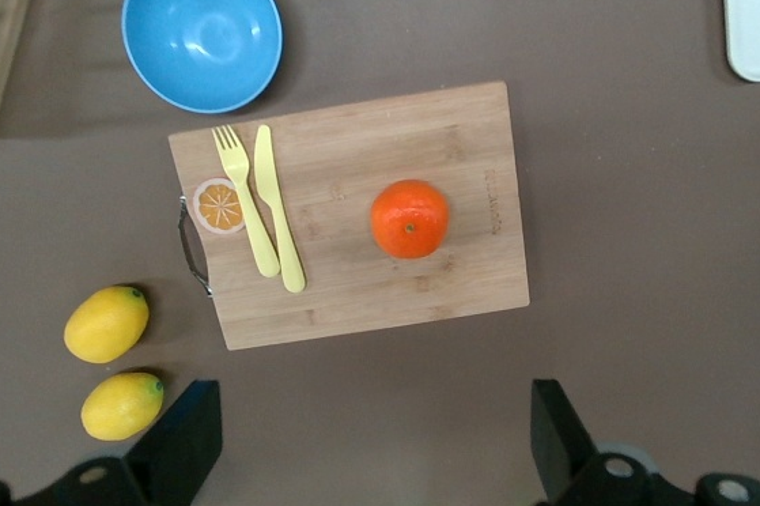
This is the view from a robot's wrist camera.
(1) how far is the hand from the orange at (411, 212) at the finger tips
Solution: Around 12.3 inches, I'd say.
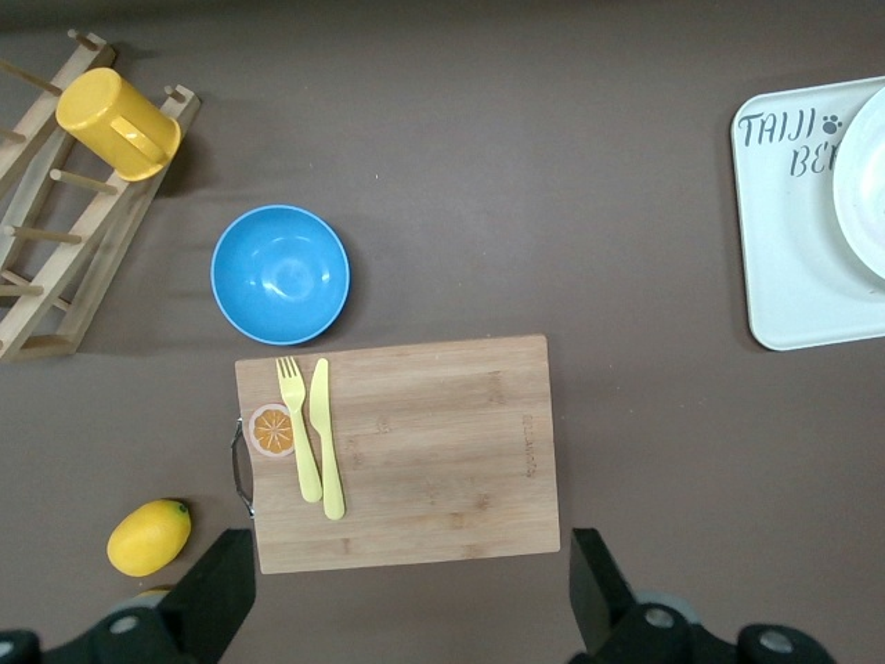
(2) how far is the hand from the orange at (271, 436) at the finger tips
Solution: Around 17.3 inches, I'd say.
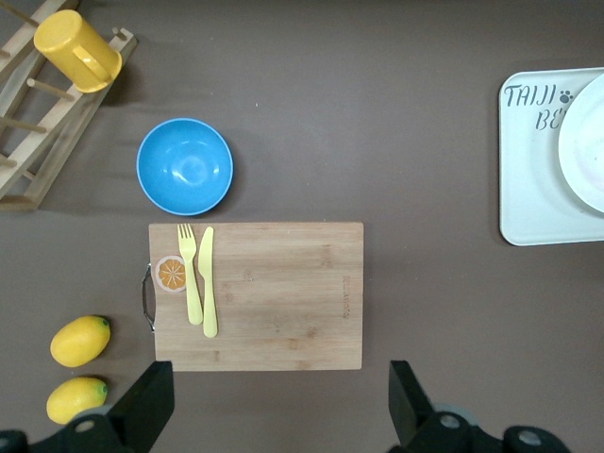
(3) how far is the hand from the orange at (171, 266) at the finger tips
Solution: Around 17.3 inches, I'd say.
